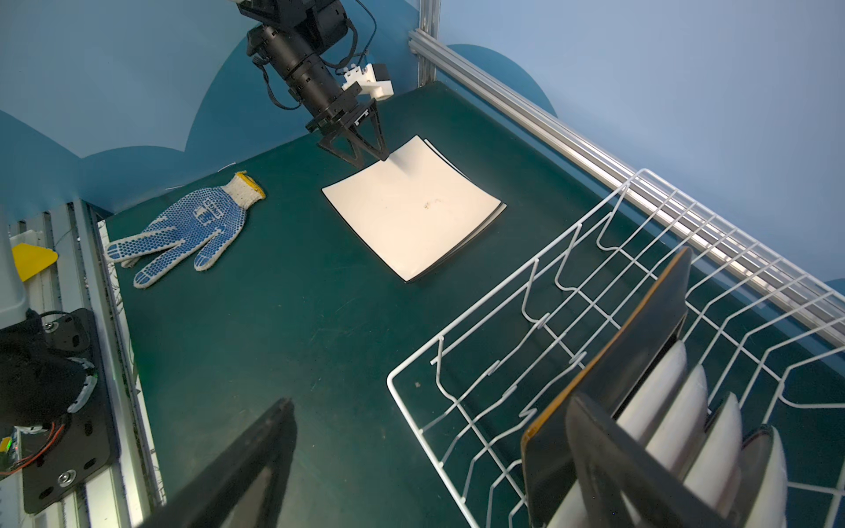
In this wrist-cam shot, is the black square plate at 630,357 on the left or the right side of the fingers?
Right, no doubt.

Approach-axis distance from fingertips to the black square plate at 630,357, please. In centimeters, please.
Approx. 7.7 cm.

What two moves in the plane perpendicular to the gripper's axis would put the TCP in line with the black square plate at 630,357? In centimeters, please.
Move the gripper 13.6 cm right and 6.2 cm down.

